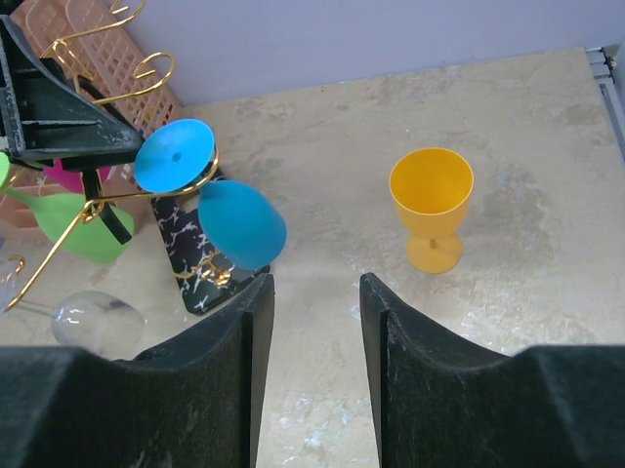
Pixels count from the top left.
**Quick one: lateral offset from the jaws to the blue cup @ (244, 226)?**
left: 7.5 cm

**In a straight line, how far is the disc @ (174, 155) from the fingertips?**
about 23.1 cm

**If we only count the gripper's forward direction, how far is the blue cup @ (244, 226) from the fingertips?**
about 17.5 cm

